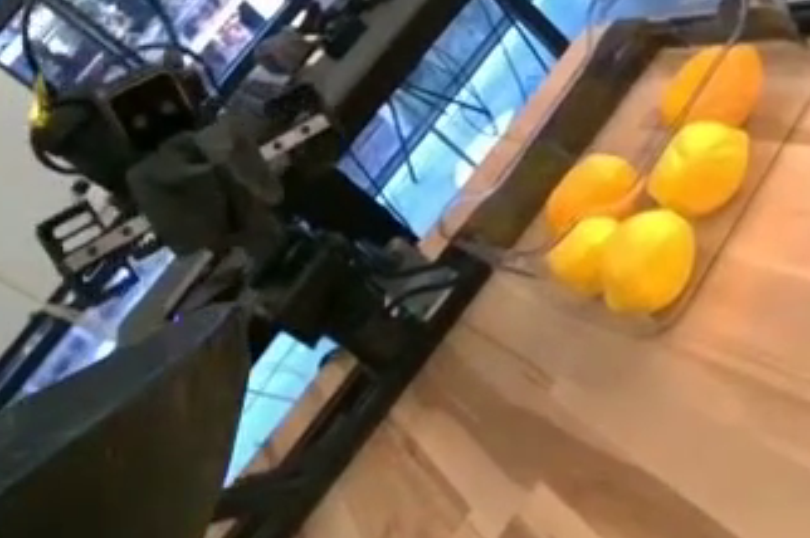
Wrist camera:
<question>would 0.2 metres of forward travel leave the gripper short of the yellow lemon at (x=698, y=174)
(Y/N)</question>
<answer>Y.</answer>
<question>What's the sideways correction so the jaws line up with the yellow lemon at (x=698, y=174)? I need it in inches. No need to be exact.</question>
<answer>5 to the right</answer>
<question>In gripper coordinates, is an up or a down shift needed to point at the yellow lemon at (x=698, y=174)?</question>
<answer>down</answer>
